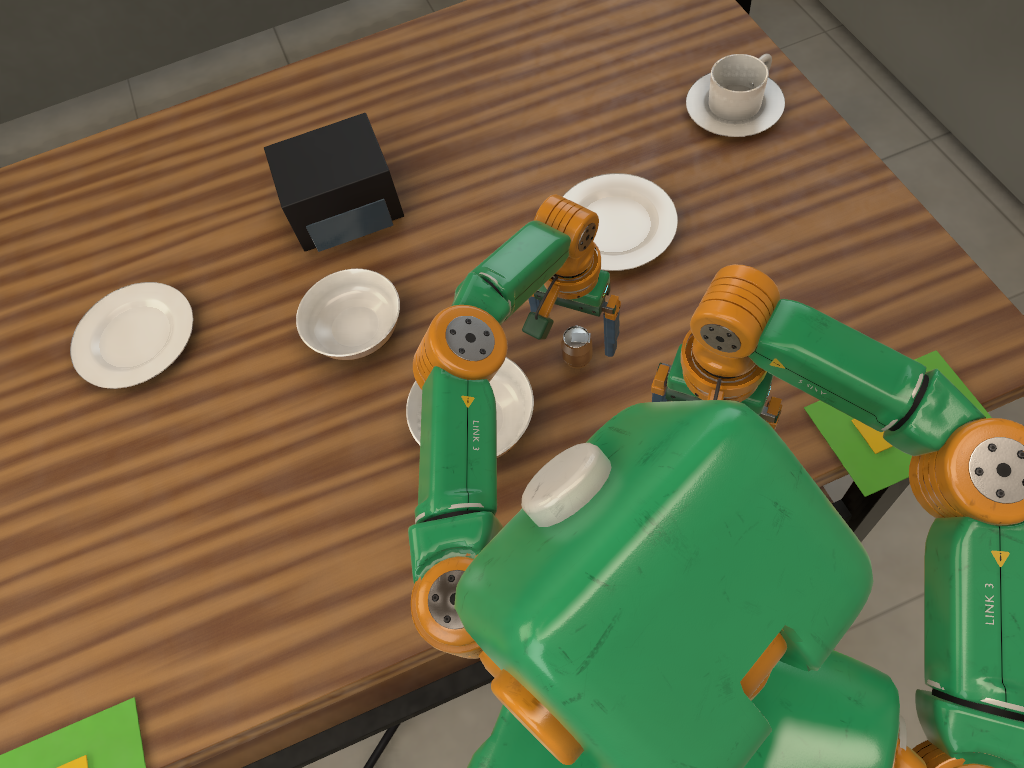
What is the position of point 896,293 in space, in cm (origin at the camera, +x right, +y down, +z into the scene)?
(51.0, -12.0, 108.8)

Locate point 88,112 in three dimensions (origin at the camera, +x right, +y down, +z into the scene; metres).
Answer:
(-1.349, -0.865, 2.610)

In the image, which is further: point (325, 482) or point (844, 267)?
point (844, 267)

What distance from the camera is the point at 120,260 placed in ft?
4.148

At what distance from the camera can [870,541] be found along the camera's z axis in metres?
1.687

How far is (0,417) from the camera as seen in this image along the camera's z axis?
3.757 ft

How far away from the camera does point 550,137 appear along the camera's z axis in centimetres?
129.4

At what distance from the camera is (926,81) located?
7.181ft

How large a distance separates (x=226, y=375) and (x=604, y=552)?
0.935m

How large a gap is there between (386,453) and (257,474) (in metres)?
0.170

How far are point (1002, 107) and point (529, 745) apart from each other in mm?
2074

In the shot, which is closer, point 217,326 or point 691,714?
point 691,714

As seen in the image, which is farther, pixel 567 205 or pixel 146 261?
pixel 146 261

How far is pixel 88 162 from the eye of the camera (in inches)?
54.33

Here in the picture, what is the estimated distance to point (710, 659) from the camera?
322 millimetres

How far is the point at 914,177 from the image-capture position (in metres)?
2.132

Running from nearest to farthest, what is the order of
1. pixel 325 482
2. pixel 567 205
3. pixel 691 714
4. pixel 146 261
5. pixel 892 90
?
pixel 691 714 → pixel 567 205 → pixel 325 482 → pixel 146 261 → pixel 892 90

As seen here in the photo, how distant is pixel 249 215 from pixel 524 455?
1.994 ft

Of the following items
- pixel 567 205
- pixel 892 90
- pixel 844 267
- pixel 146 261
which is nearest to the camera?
pixel 567 205

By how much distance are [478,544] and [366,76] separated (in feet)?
3.438

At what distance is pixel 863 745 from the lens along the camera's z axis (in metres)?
0.508

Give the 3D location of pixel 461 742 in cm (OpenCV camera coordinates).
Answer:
(-9.8, 69.3, 158.4)

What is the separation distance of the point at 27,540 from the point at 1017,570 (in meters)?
1.082
